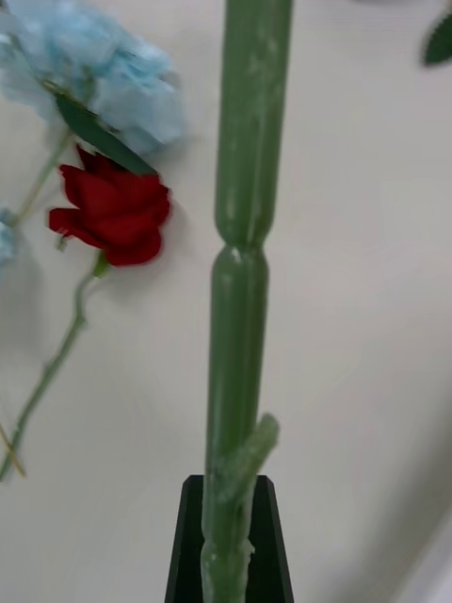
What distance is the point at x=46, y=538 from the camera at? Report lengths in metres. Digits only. 0.315
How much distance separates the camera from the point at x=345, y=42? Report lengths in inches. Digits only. 10.7
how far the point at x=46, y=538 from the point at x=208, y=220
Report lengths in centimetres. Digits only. 30.4
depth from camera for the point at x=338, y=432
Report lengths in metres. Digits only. 0.244
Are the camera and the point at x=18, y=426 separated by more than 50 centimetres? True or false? false
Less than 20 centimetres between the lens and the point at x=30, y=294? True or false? false
